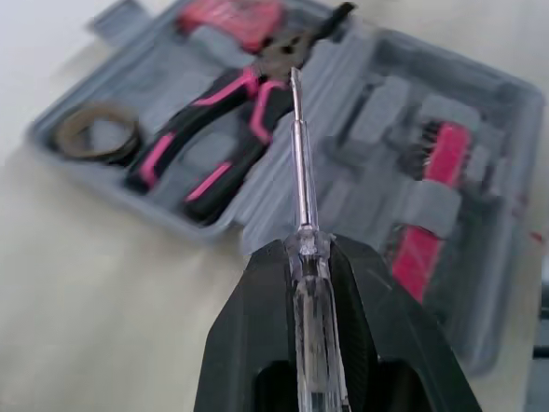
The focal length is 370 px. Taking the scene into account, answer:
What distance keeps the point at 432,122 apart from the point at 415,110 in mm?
13

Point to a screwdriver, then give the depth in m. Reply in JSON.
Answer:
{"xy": [302, 221], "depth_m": 0.103}

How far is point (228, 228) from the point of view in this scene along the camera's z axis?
0.17m

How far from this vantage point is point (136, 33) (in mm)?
222

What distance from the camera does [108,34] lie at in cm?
22.8

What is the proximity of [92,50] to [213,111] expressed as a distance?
102 mm

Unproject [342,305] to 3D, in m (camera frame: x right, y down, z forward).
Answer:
(0.014, 0.020, 0.074)

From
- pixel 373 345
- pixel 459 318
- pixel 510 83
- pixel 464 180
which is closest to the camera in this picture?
pixel 373 345

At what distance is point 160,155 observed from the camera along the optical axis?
17.7cm

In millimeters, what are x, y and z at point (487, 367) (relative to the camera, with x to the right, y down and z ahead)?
(83, 63, 139)

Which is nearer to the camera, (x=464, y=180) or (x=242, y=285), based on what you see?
(x=242, y=285)

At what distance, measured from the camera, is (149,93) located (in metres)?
0.20

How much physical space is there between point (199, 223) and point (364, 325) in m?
0.12

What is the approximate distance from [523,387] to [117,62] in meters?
0.26

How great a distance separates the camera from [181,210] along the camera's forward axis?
172mm

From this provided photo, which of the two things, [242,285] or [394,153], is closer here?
[242,285]

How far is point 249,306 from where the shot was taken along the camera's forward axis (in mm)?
68

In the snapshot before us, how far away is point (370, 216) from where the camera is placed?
0.588ft
